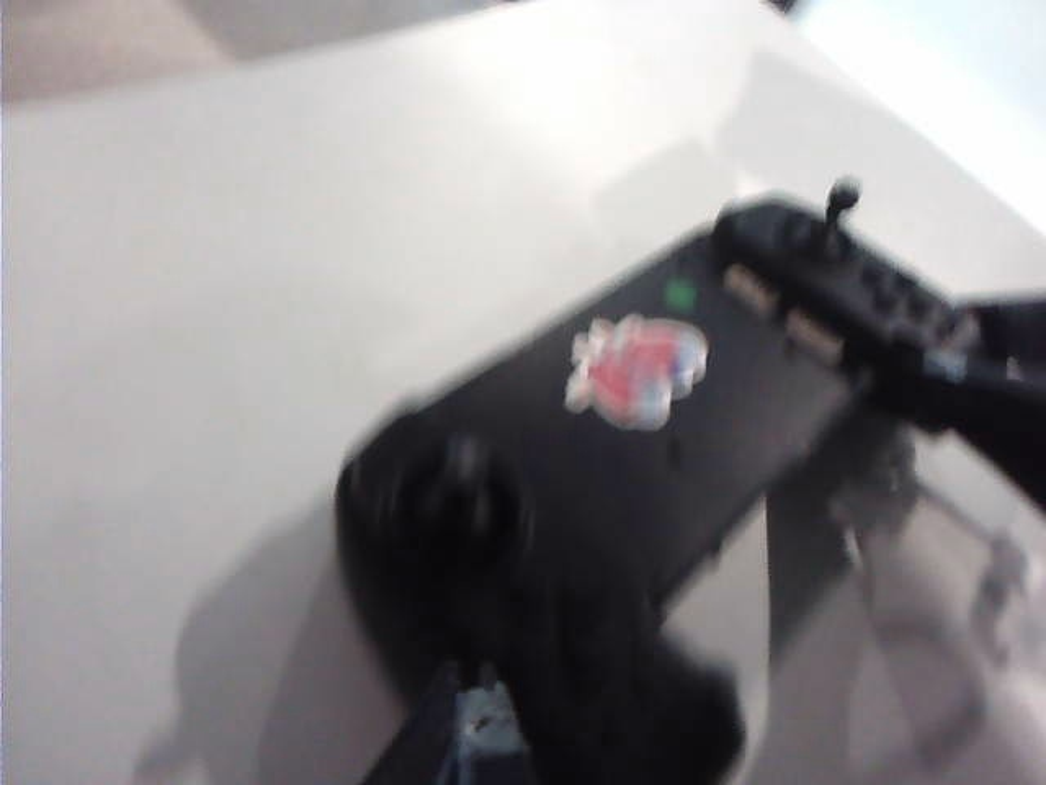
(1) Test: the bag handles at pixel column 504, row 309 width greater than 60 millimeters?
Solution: I'd need a view that shows the bag handles, and this one doesn't.
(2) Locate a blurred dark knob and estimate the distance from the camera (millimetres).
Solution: column 466, row 488, 164 millimeters
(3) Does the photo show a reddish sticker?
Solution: yes
